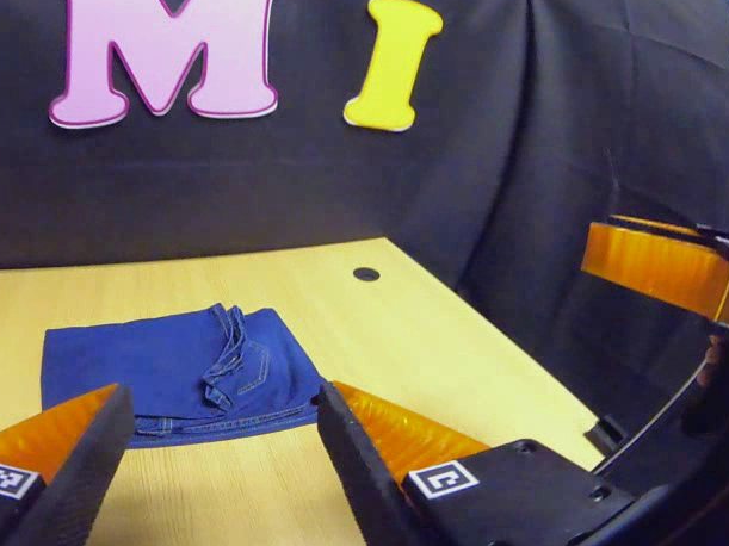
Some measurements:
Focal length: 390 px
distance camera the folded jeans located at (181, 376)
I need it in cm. about 43.5 centimeters
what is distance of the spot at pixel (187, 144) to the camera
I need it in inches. about 19.6 inches
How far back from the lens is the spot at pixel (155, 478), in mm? about 310 millimeters
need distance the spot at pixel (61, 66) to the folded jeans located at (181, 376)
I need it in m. about 0.513 meters
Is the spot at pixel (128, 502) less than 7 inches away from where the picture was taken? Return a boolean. false
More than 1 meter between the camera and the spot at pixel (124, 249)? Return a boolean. false
